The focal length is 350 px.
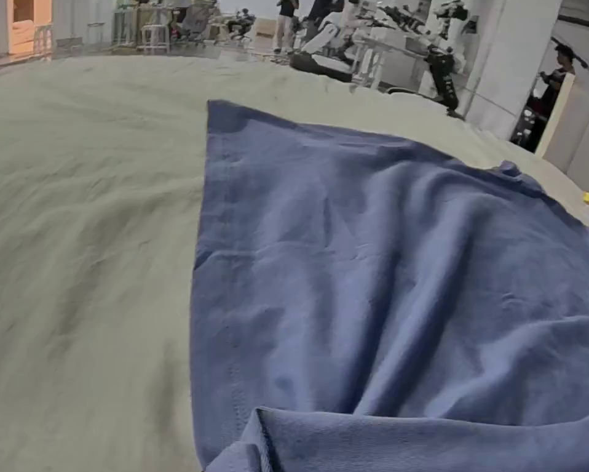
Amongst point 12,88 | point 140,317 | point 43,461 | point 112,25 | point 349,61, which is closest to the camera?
point 43,461

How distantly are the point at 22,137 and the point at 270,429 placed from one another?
1.268 feet

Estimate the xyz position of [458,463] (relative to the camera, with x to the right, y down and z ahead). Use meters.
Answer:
(0.072, 0.087, 0.113)

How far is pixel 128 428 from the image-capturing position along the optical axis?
101 millimetres

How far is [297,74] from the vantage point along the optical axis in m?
0.930

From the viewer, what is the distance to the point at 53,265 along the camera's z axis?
6.16 inches

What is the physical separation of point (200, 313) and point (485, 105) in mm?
3664

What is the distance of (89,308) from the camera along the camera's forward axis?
0.140m

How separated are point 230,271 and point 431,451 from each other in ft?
0.423

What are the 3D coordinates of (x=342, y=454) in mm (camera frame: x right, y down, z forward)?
(19, 74, 104)

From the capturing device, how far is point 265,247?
0.675 ft

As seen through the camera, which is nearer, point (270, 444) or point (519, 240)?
point (270, 444)

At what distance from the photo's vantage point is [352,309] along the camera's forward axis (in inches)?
6.94

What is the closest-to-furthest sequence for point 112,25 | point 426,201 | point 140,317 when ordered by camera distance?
1. point 140,317
2. point 426,201
3. point 112,25

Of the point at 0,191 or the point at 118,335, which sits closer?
the point at 118,335

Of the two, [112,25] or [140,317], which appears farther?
[112,25]

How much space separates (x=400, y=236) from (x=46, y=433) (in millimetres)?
242

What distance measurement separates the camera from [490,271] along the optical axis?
25.5 centimetres

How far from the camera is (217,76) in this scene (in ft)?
2.230

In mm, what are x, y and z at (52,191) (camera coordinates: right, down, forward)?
(-172, -42, 216)

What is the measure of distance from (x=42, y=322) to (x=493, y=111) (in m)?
3.556

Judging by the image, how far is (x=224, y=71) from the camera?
752 millimetres

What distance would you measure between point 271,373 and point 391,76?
5.282 m
